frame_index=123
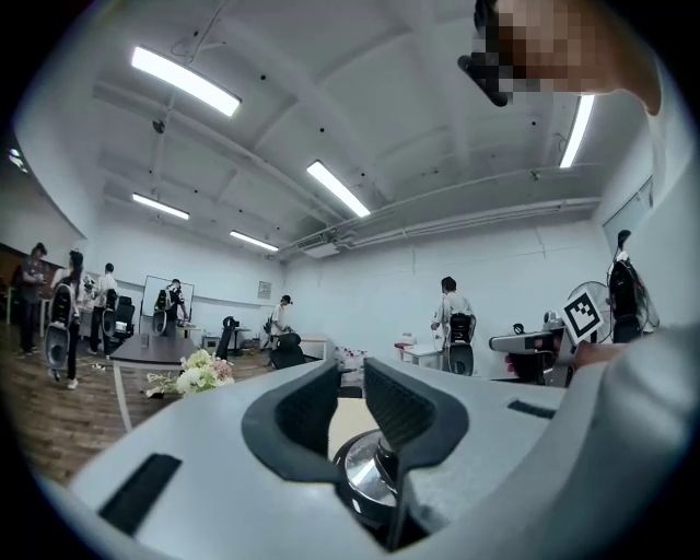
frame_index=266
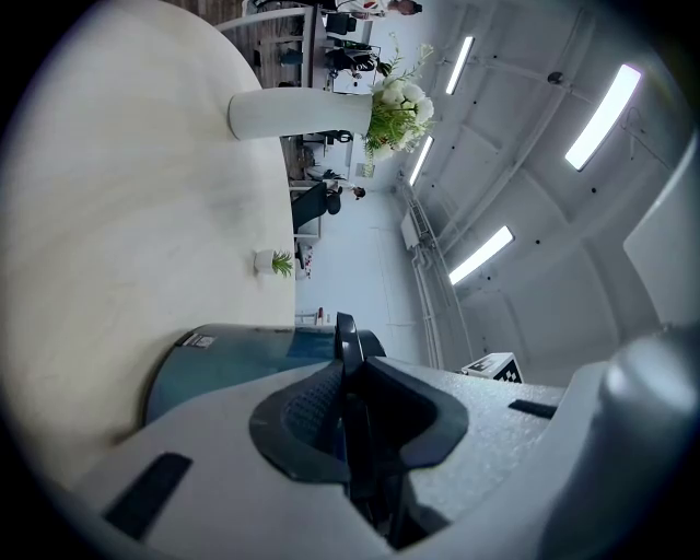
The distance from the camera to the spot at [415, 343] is 11 ft.
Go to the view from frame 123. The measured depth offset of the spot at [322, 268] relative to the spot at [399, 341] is 6 ft.
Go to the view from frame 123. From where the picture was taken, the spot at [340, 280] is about 15 ft away.
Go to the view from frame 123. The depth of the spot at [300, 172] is 9 ft.
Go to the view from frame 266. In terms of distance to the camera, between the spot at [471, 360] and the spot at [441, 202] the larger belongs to the spot at [441, 202].
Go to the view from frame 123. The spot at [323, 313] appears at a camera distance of 15 ft.
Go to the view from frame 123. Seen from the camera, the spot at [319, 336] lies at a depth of 14 ft.
